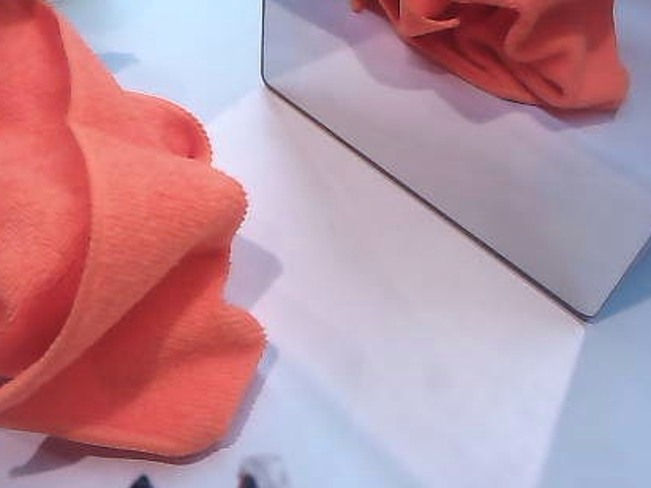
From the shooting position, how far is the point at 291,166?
1.124 feet

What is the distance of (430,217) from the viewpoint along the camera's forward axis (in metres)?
0.327

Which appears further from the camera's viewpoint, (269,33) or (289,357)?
(269,33)

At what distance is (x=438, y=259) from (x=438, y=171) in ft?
0.125

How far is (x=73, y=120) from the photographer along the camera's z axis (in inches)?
9.65

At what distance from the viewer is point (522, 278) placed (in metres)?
0.311

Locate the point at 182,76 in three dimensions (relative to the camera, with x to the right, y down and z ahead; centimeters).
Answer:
(-7.6, -8.9, 37.5)

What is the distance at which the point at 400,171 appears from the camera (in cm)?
33.2

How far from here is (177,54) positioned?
0.384 metres

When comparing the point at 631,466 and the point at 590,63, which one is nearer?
the point at 590,63

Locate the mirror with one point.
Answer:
(493, 149)

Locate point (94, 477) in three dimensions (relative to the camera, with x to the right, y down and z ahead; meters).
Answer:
(-0.084, 0.085, 0.260)

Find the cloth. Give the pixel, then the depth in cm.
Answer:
[51, 226], 23.7 cm

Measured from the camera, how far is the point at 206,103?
364mm

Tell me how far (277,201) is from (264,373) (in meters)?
0.085

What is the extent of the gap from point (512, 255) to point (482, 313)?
0.093 ft

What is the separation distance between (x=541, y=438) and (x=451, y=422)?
0.032 m

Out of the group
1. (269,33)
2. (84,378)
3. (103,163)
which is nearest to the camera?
(103,163)

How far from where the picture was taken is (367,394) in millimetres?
281
